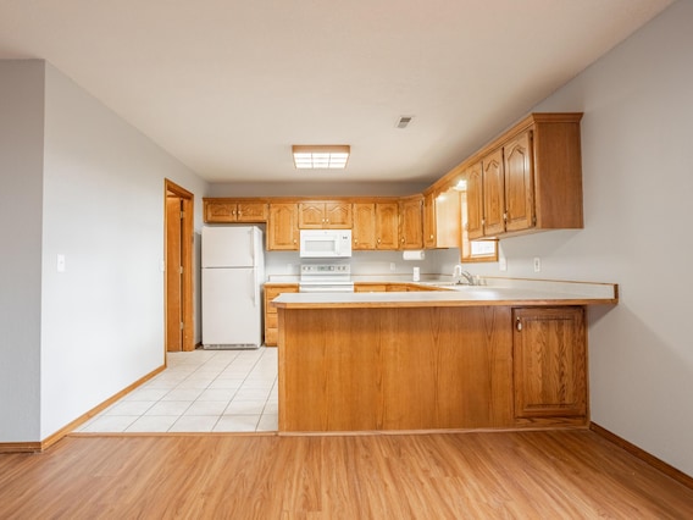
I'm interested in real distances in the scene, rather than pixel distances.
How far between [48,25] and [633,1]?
3049 mm

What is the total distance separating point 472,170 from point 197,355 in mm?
3879

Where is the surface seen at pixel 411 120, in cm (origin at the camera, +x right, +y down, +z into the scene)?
(58, -125, 329)

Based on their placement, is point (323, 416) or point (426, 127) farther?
point (426, 127)

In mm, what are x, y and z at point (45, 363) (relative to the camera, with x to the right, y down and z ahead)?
(-1883, 645, 2207)

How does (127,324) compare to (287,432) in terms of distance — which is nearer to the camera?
(287,432)

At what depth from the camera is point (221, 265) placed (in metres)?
4.92

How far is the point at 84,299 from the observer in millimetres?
2596

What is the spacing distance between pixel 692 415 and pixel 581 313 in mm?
798

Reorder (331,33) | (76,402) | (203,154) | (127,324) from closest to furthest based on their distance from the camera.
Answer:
(331,33) < (76,402) < (127,324) < (203,154)

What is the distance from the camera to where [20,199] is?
220cm

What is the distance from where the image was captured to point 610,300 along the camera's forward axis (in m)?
2.29

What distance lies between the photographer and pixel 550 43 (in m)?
2.21

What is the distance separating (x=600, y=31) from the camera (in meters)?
2.12

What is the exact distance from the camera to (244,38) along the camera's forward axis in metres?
2.06

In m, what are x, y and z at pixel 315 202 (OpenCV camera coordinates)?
(-0.47, -0.86, 5.38)

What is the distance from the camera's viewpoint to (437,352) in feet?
8.09

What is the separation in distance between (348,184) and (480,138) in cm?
230

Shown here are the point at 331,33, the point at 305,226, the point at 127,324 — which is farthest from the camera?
the point at 305,226

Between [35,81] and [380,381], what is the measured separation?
9.62 ft

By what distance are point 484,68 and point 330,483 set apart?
2.68 m

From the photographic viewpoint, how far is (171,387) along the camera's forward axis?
3335 millimetres

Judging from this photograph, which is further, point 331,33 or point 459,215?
point 459,215
